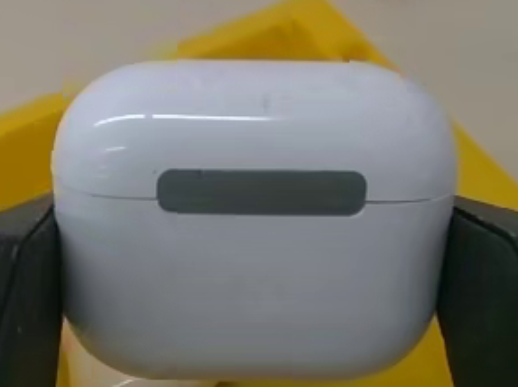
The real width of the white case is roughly 4.8 centimetres.
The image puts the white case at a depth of 8.5 centimetres.
